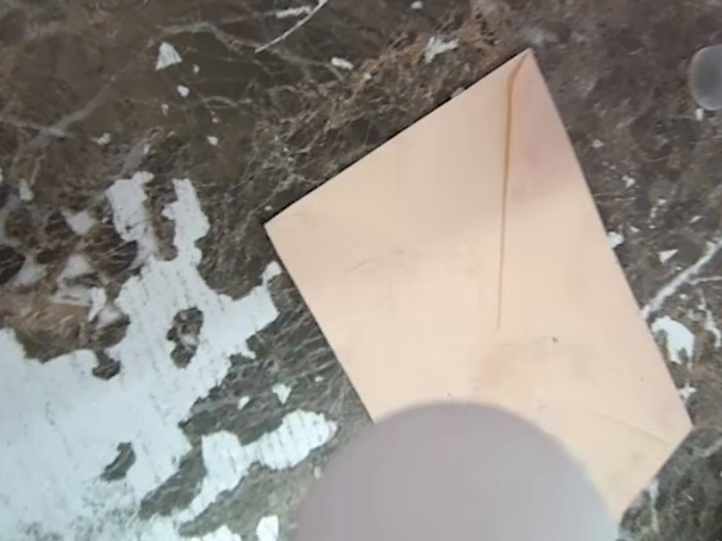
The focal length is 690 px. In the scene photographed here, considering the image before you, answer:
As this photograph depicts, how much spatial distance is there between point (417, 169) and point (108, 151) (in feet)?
0.29

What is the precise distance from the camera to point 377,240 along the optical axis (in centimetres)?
21.6

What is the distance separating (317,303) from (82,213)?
0.07 metres

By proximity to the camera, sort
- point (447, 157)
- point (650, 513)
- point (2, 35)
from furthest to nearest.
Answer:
1. point (650, 513)
2. point (447, 157)
3. point (2, 35)

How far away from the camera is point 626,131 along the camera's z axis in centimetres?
26.2

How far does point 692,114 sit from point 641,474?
0.14 meters

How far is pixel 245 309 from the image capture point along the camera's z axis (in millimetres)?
203

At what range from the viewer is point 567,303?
0.25 metres

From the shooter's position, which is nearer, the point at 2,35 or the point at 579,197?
the point at 2,35

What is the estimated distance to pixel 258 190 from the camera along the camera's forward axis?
7.96 inches

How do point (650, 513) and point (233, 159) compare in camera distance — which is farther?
point (650, 513)

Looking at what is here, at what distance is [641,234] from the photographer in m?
0.27

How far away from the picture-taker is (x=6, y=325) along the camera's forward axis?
0.588 ft

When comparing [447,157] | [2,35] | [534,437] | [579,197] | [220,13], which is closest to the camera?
[534,437]

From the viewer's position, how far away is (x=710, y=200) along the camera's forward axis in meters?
0.28

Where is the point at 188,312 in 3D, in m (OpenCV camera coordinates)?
(-0.045, 0.009, 0.196)

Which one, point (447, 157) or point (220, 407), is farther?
point (447, 157)

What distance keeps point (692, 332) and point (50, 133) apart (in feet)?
0.80

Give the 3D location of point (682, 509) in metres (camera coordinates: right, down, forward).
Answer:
(0.133, 0.091, 0.281)

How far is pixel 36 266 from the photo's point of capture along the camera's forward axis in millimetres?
181

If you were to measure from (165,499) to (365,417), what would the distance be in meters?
0.06

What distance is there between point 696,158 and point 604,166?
2.14 inches

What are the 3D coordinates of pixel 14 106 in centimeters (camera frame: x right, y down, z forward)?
(-8.3, -3.8, 17.7)
